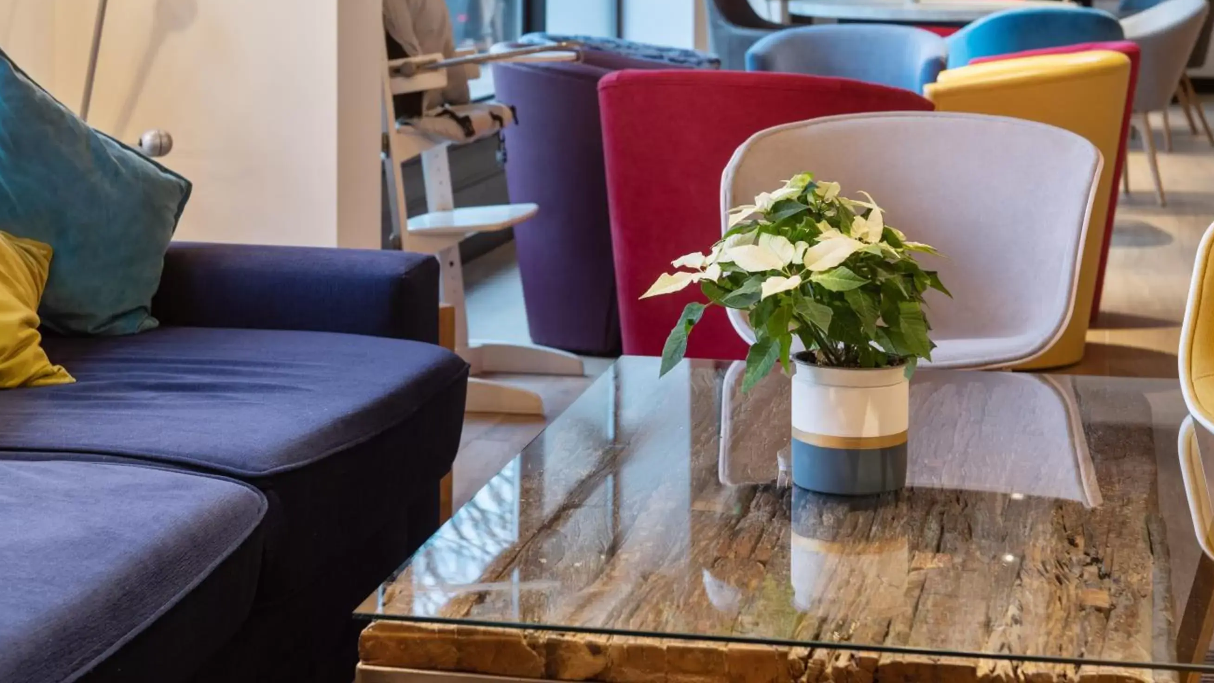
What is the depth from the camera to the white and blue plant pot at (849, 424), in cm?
155.9
